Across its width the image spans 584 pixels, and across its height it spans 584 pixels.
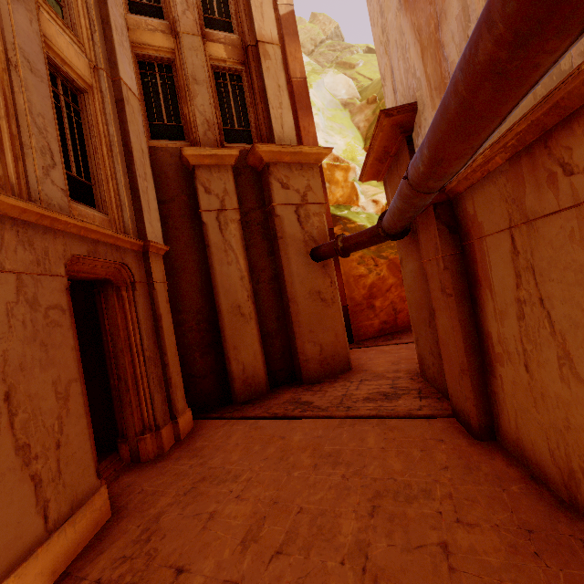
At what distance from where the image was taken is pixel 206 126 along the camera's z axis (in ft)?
29.8

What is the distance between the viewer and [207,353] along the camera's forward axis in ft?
28.5

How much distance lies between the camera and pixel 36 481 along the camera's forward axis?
3473 mm

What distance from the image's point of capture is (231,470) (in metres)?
5.10

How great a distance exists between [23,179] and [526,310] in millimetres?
6778

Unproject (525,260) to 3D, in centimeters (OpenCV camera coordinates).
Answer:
(259, -35, 324)

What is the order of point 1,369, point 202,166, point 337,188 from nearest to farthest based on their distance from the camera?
point 1,369
point 202,166
point 337,188

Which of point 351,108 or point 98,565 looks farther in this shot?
point 351,108

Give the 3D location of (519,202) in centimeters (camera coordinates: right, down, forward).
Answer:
(247, -97, 316)

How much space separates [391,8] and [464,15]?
328 centimetres

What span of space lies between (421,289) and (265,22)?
10409 mm

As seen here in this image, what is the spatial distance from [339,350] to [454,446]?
524 centimetres

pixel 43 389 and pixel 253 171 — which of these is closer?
pixel 43 389

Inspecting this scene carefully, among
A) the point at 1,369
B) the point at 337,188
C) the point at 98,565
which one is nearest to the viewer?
the point at 1,369

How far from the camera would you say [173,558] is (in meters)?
3.44

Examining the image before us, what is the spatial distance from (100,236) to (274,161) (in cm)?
588

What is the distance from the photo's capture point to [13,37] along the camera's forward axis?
13.9 ft

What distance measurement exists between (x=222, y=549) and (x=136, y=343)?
4169mm

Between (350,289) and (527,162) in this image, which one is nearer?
(527,162)

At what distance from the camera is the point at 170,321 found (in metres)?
7.25

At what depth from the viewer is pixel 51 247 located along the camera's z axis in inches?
168

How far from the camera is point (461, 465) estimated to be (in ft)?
13.7

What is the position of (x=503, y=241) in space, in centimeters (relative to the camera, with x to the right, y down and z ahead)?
(258, -62, 357)
